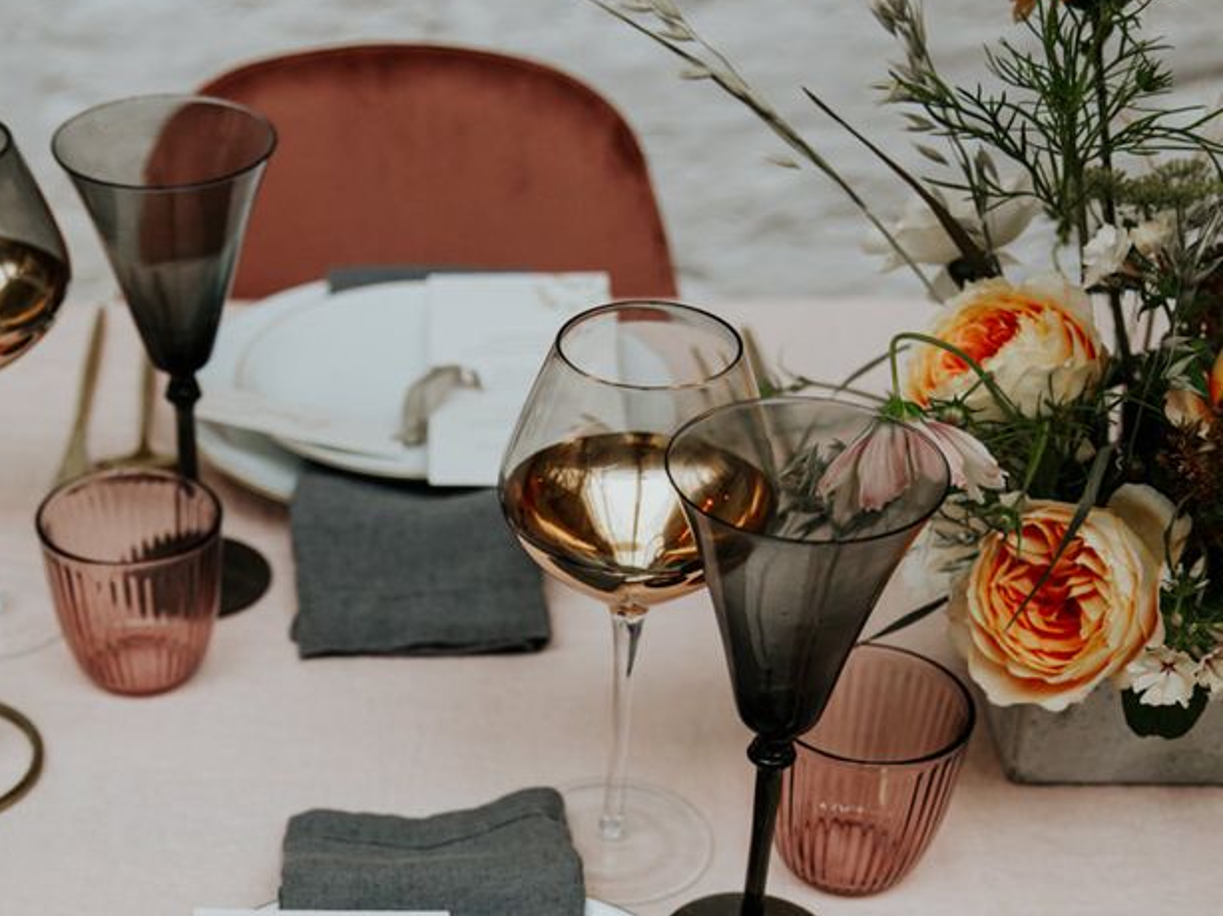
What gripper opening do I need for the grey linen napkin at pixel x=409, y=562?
10.2 cm
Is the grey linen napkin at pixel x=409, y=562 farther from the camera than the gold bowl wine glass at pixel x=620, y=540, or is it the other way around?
the grey linen napkin
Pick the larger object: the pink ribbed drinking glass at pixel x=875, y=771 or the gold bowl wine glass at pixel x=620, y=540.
the gold bowl wine glass
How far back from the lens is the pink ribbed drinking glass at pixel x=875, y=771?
98.4 cm
